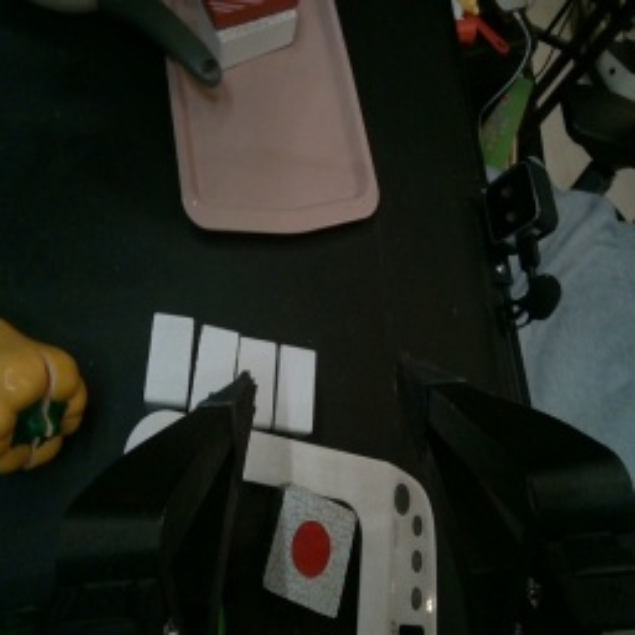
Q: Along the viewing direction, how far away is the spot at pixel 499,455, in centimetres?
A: Around 8cm.
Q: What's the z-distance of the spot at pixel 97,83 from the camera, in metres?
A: Maybe 0.28m.
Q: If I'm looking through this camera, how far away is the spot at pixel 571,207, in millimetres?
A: Around 581mm.
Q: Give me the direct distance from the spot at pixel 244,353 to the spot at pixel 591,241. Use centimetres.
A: Roughly 55cm in a straight line.
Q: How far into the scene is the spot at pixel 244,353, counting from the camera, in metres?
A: Looks like 0.22m.
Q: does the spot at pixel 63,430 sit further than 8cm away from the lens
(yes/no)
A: yes
